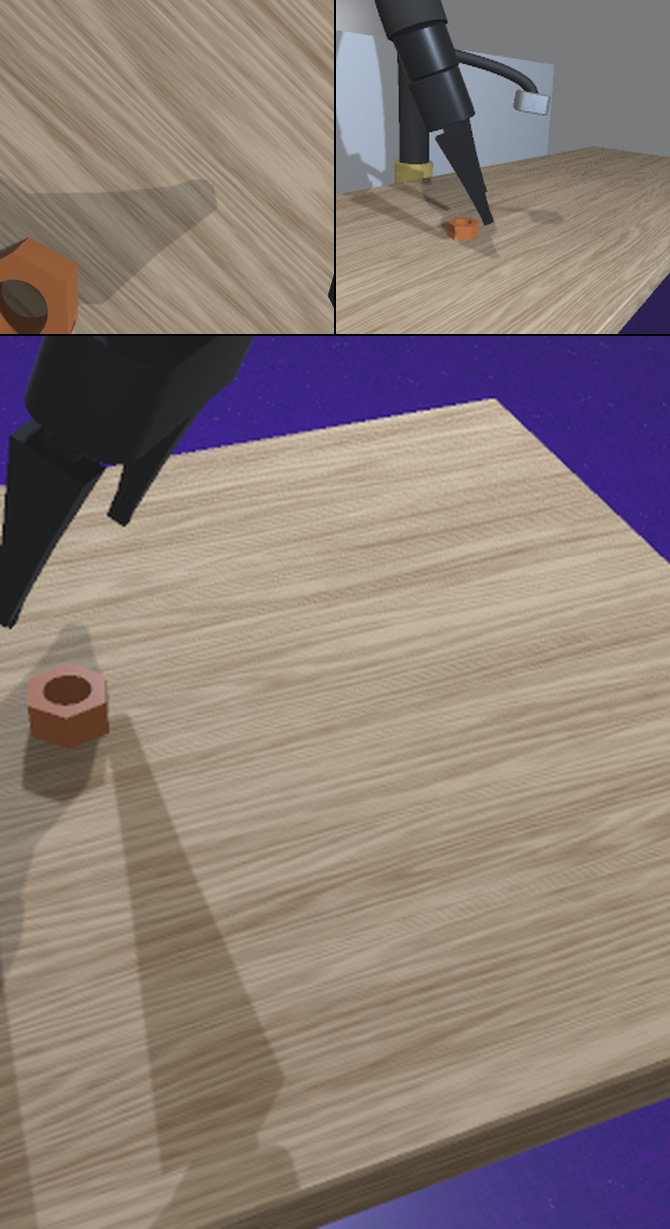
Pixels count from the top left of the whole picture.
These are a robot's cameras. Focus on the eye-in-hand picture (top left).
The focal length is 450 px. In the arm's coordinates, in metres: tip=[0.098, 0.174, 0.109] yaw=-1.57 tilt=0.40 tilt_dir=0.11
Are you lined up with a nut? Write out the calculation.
Nut: pixel (29, 268)
Going straight down, the gripper lands at: (145, 227)
Offset right in the image ≈ -0.041 m
Offset up in the image ≈ -0.010 m
Image right, in the arm's axes = (cos(yaw), sin(yaw)) = (cos(-1.57), sin(-1.57)) = (0.001, -1.000)
Image up, in the arm's axes = (-sin(yaw), cos(yaw)) = (1.000, 0.001)
Move = offset right × image right + offset up × image up = -0.041 × (0.001, -1.000) + (-0.010) × (1.000, 0.001) = (-0.010, 0.041) m
Goal = tip + move = (0.098, 0.174) + (-0.010, 0.041) = (0.088, 0.215) m
Length of the move = √((-0.010)² + 0.041²) = 0.042 m
Lined up (within 0.02 m)? 0.042 ≥ 0.02, so no
